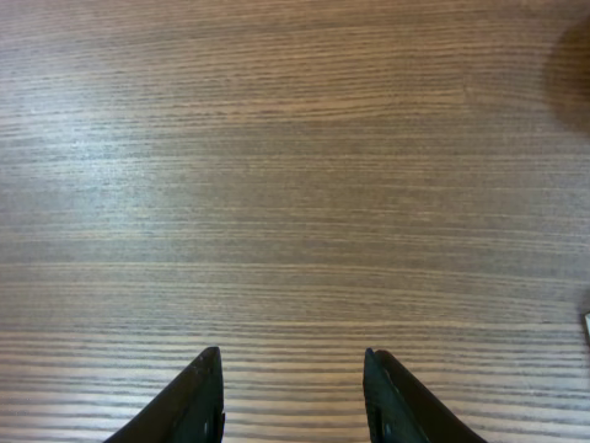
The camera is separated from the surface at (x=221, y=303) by 9.6 inches.
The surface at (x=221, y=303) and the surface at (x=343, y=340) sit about 3.0 inches from each other.
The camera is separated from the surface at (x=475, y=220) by 8.7 inches.
